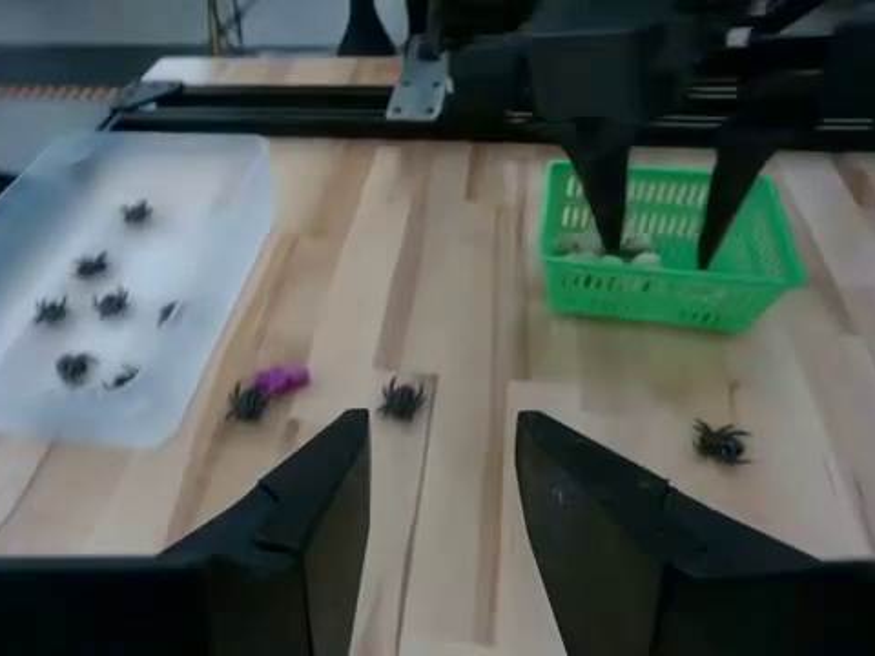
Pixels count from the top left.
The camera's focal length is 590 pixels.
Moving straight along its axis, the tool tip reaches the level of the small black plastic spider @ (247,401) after 234mm.
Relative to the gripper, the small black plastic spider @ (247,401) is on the left.
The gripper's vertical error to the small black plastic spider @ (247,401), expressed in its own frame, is 110mm down.
